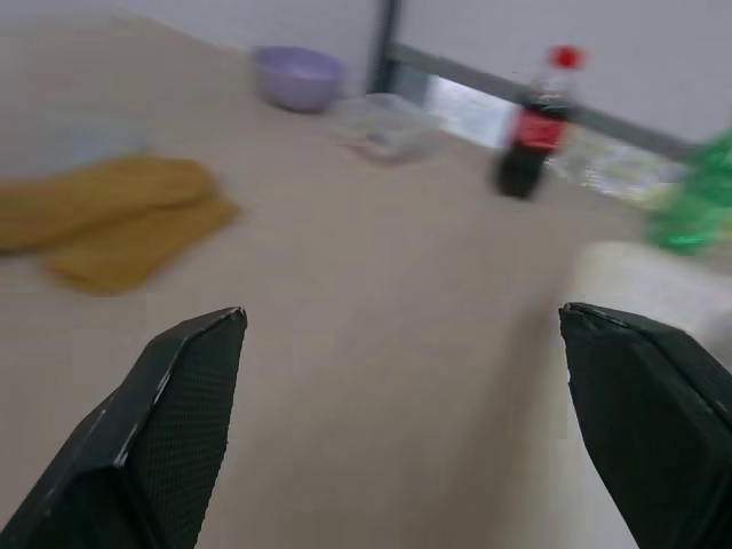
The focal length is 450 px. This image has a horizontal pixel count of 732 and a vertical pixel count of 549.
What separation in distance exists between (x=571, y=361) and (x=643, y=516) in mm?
32

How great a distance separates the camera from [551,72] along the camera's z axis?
1.533 feet

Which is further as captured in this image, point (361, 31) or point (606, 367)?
point (361, 31)

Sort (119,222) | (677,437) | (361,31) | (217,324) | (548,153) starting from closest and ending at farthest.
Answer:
(677,437), (217,324), (119,222), (548,153), (361,31)

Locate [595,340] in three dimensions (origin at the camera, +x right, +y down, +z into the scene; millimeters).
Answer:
(44, 12, 84)

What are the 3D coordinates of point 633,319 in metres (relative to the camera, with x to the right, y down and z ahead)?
(0.049, 0.008, 0.081)

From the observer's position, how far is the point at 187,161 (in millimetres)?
411

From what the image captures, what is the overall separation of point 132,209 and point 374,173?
25.9 cm

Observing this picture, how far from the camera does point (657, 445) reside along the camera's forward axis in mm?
66

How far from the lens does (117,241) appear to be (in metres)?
0.323

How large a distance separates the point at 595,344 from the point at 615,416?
0.53 inches

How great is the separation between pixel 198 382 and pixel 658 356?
0.241ft

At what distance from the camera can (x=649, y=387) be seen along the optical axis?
0.068 m

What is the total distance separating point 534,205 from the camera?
1.706 ft

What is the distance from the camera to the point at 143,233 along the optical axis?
33.4 centimetres

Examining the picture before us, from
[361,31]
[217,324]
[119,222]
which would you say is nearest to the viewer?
[217,324]

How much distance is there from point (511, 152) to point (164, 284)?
372 millimetres

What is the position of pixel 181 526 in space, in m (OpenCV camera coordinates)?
(-0.027, 0.038, 0.067)

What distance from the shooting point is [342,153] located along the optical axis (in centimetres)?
52.8

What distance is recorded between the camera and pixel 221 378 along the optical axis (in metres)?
0.085

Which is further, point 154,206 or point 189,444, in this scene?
point 154,206

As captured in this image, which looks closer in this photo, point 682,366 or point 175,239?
point 682,366

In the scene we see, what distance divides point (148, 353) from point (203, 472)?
0.022m
